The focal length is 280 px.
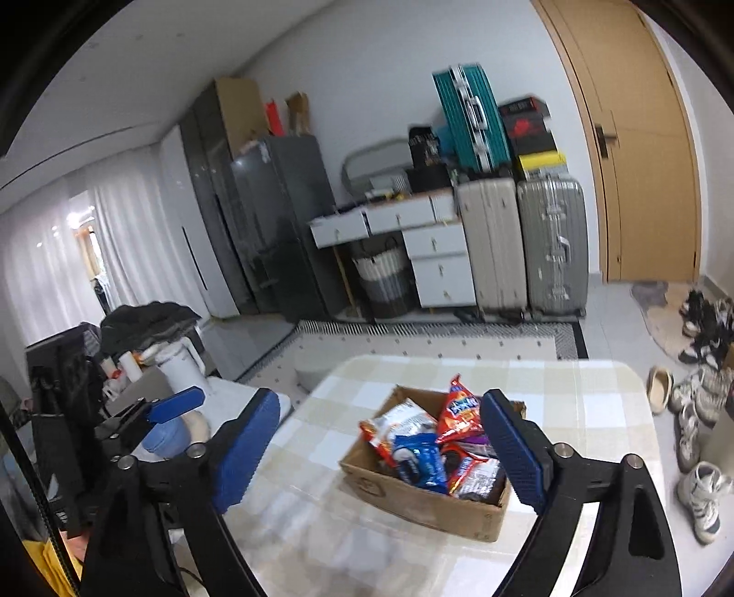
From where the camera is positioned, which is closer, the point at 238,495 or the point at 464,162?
the point at 238,495

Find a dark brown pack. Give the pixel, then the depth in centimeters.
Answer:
[482,480], 26.5 centimeters

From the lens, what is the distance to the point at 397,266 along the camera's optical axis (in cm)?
188.0

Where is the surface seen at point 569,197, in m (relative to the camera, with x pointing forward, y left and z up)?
(1.116, -0.979, 0.629)

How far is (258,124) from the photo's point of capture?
201.3 cm

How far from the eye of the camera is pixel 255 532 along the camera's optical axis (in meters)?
0.326

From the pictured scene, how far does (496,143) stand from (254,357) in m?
2.239

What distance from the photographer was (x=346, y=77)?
1648 mm

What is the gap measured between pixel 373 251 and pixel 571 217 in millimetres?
1302

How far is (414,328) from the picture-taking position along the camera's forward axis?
185.1 cm

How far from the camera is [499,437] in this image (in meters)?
0.092

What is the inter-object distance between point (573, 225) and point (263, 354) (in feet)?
7.554

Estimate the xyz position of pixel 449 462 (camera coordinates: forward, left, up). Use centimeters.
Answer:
(29.5, -8.1, -16.9)

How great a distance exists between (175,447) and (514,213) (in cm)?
175.1

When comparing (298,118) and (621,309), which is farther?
(298,118)

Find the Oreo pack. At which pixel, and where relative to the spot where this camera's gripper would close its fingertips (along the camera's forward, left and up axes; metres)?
(420, 462), offset (0.154, -0.044, -0.123)

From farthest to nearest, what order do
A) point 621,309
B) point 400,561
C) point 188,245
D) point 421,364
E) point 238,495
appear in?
1. point 188,245
2. point 621,309
3. point 421,364
4. point 400,561
5. point 238,495

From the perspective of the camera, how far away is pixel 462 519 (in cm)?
24.2

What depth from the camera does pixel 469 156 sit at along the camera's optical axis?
1318 mm
